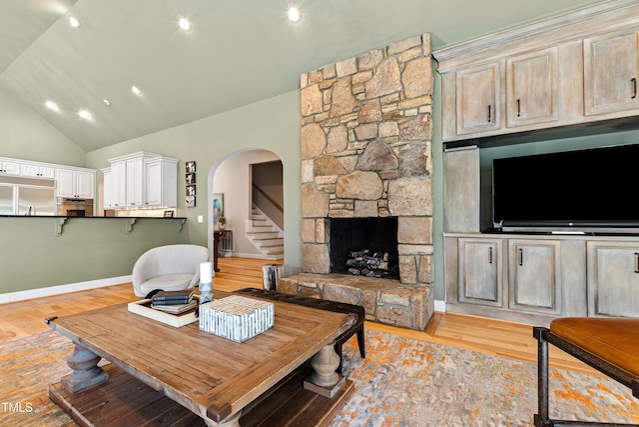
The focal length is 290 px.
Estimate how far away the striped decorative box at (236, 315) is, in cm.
144.4
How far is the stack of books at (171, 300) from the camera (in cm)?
172.5
